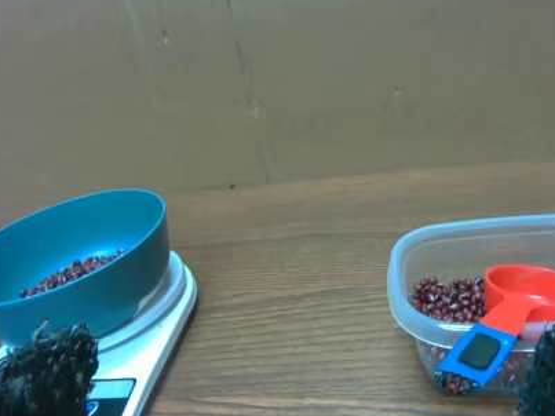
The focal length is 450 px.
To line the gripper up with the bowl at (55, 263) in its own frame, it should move 25 centimeters to the left and 17 centimeters down.
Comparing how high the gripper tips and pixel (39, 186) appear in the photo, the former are lower.
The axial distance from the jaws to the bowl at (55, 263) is 28 centimeters.
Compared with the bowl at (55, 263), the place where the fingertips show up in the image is lower.
